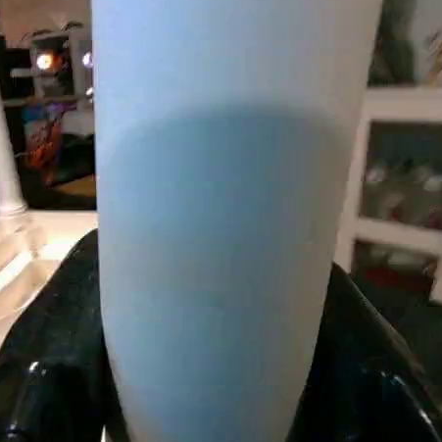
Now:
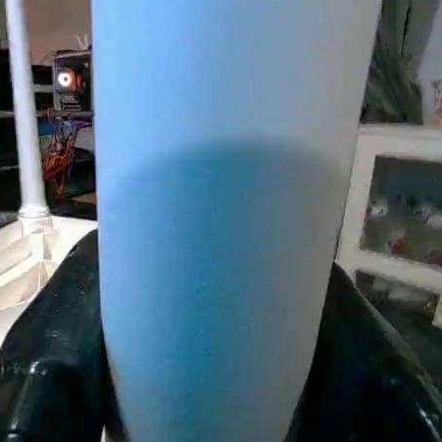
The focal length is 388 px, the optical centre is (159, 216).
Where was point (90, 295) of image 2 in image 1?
on the gripper
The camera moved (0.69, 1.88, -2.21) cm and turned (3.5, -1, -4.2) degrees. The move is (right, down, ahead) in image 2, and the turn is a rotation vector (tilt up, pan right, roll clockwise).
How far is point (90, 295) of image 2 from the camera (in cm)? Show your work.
In image 1: it moves with the camera, so can't triangulate
Depth: about 7.4 cm
